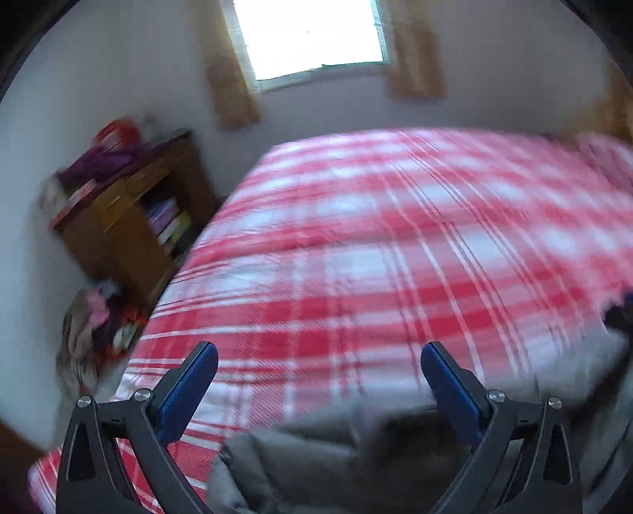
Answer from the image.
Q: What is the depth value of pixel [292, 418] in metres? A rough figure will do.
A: 0.17 m
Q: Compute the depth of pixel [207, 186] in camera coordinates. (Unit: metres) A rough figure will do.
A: 1.72 m
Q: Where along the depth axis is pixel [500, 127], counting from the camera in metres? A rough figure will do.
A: 1.22 m
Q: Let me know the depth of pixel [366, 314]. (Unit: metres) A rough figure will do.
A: 0.23 m
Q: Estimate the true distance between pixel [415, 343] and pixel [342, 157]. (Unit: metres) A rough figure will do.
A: 0.57 m
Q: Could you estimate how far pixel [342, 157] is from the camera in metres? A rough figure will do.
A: 0.62 m
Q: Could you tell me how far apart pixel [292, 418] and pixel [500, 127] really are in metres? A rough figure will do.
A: 2.14 m
